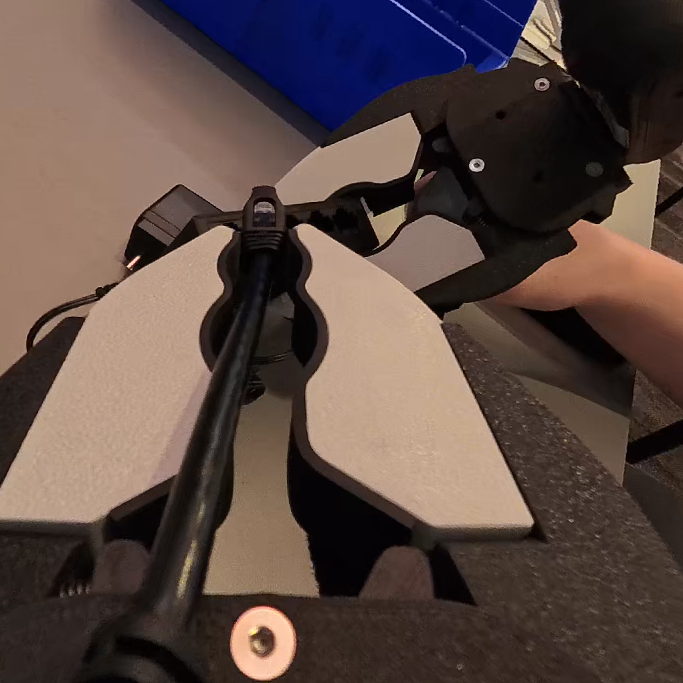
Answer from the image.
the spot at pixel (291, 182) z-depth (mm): 225
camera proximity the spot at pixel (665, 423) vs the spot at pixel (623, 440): spot at pixel (623, 440)
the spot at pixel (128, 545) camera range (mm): 61
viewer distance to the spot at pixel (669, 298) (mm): 314
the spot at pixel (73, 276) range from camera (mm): 228
